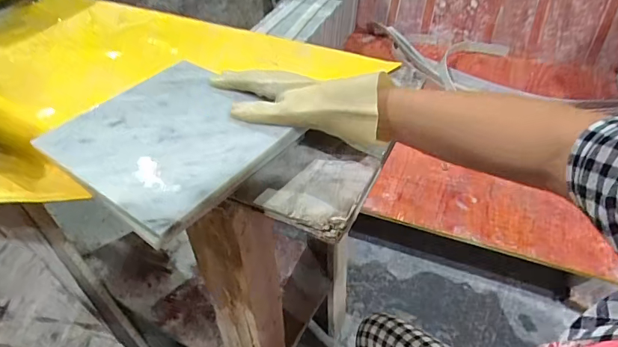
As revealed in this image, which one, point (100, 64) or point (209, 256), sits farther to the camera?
point (100, 64)

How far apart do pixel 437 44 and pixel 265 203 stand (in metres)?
1.760

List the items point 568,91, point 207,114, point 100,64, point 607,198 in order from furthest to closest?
1. point 568,91
2. point 100,64
3. point 207,114
4. point 607,198

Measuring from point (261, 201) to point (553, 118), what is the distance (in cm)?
150.8

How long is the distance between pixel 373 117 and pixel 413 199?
86.3cm

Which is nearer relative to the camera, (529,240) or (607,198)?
(607,198)

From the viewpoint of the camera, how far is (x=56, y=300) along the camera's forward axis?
0.705m

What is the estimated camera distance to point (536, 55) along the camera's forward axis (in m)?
1.769

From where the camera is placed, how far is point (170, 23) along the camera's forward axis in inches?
26.45

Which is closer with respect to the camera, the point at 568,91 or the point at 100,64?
the point at 100,64

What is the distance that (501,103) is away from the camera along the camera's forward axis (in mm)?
1562

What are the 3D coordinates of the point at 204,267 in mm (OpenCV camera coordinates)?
(-130, 117, 545)

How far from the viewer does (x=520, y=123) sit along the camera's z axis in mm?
1607

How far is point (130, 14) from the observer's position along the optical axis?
27.97 inches

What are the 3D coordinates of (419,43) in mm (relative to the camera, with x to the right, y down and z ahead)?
(482, -570, 1908)

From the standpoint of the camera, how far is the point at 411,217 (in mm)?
1094

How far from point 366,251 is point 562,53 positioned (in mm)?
1114

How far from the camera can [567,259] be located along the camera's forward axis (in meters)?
1.029

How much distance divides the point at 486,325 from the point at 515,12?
1.320 meters

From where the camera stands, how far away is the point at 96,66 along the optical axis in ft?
2.048

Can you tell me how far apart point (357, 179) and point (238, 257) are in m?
0.167

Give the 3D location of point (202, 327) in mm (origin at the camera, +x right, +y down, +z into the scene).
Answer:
(-202, 293, 828)

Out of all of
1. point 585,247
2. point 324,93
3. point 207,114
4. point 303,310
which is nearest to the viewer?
point 324,93
